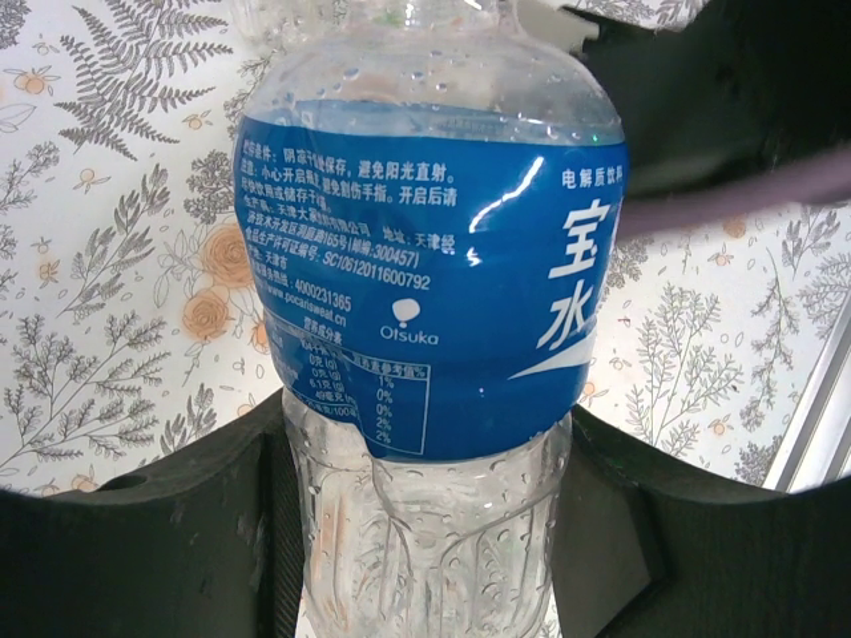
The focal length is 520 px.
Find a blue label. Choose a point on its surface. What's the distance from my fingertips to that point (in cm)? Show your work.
Where the fingertips would meet: at (424, 385), depth ≈ 14.9 cm
Blue label: at (430, 269), depth ≈ 6.5 cm
Forward = object depth - fingertip depth = 6.5 - 14.9 = -8.4 cm
Right of the fingertips ≈ 0.0 cm
Down from the fingertips ≈ -2.5 cm
Distance = √(forward² + right² + down²) = √((-8.4)² + 0.0² + (-2.5)²) = 8.8 cm
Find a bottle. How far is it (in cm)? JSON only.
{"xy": [430, 162], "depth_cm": 6.1}
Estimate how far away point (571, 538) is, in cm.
10.0
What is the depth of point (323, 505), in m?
0.103
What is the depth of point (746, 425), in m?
0.355
